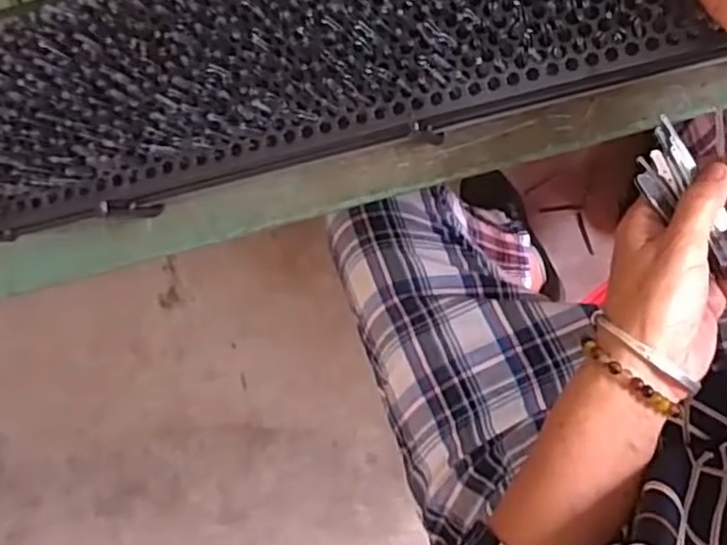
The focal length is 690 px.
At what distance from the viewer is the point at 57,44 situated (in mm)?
470

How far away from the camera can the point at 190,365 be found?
1.320 m

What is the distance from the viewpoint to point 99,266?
57.5cm

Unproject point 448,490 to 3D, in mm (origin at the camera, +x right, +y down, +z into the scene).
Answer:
(66, 153, 525)

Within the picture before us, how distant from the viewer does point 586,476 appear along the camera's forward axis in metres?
0.320

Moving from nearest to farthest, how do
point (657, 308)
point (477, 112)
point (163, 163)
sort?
point (657, 308) < point (477, 112) < point (163, 163)

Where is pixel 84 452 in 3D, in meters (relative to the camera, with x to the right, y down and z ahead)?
(-0.446, 0.285, 1.369)

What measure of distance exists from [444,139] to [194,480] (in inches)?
37.52

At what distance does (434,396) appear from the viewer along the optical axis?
0.538m

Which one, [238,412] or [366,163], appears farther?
[238,412]

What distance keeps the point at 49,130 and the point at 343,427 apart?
847 mm

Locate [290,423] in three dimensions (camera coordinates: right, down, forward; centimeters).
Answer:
(-10.5, 24.0, 125.5)

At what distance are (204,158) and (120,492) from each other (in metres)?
1.014

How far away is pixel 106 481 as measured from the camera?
4.384ft

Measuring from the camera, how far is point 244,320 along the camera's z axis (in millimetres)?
1249

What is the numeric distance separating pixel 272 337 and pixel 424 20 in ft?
2.954

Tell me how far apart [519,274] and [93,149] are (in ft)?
1.736

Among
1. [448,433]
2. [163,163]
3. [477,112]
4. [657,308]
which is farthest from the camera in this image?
[448,433]

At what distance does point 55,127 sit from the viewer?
0.475 meters

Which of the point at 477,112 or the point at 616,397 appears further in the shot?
the point at 477,112

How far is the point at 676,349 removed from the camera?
306mm

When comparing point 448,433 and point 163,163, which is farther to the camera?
point 448,433

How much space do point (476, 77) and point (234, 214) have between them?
0.217 meters
